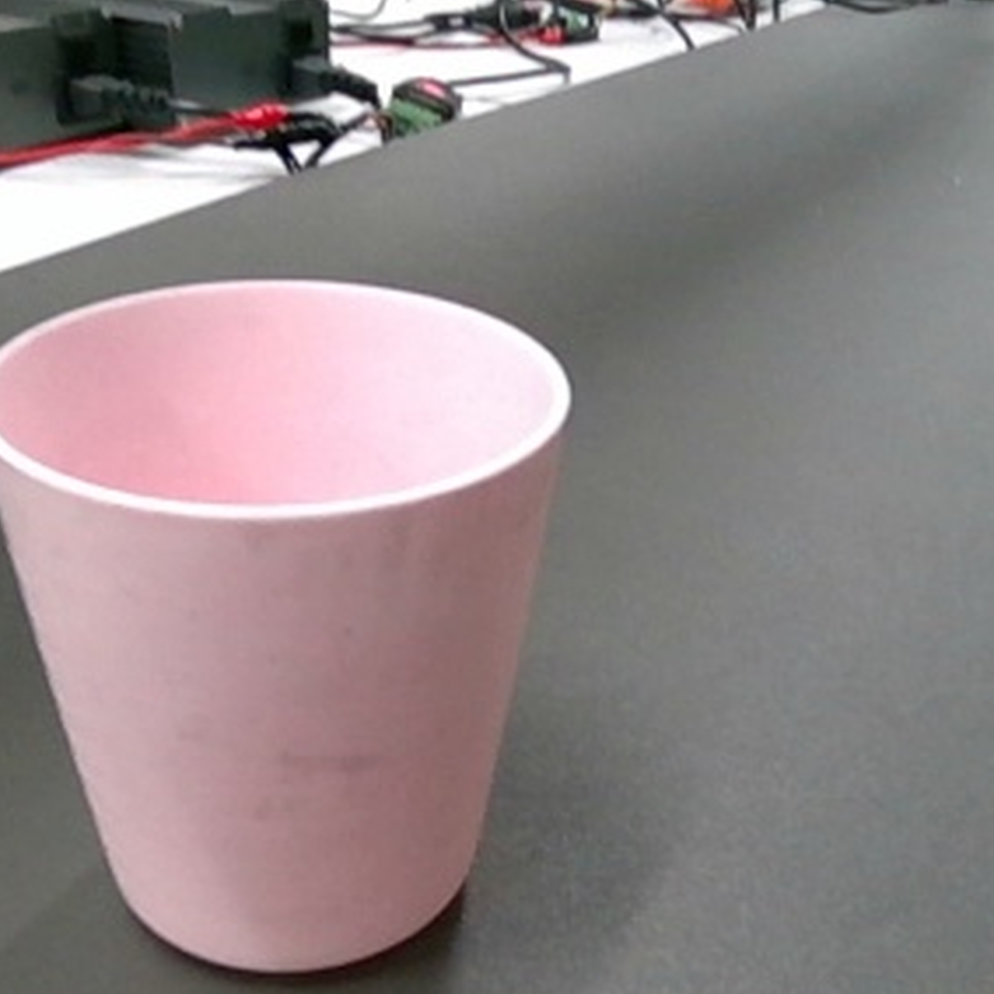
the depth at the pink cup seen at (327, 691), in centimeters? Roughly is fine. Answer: 16 centimeters
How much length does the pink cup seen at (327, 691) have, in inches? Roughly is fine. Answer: 4 inches
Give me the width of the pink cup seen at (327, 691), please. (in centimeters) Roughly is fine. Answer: 6 centimeters
